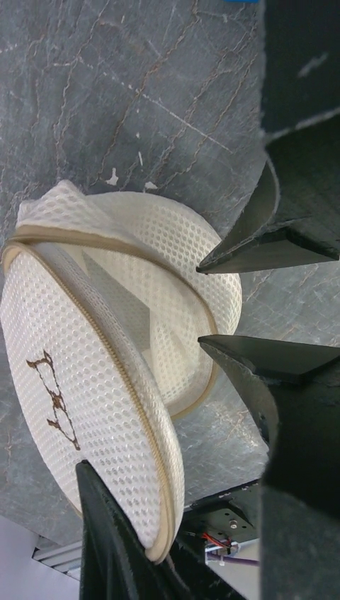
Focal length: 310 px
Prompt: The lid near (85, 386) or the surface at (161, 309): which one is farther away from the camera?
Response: the surface at (161, 309)

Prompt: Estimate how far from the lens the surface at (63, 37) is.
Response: 165 millimetres

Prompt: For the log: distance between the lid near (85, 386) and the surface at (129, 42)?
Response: 181 millimetres

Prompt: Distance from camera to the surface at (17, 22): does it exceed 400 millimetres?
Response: no

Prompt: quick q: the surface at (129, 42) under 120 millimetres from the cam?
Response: no

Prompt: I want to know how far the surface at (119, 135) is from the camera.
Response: 187 millimetres

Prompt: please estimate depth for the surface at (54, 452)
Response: 172 millimetres

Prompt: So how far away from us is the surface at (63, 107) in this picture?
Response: 182 millimetres

